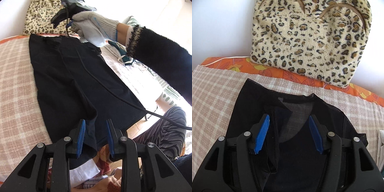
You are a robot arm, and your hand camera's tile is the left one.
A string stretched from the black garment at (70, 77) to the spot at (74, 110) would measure 10.4 cm.
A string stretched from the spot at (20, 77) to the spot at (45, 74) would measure 8.1 cm.
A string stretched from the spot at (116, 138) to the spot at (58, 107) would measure 15.6 cm.
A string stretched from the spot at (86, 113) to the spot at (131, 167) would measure 17.8 cm.
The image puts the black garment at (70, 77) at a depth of 25.6 cm.
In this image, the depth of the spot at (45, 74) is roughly 23.0 cm.
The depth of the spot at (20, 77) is 19.4 cm.
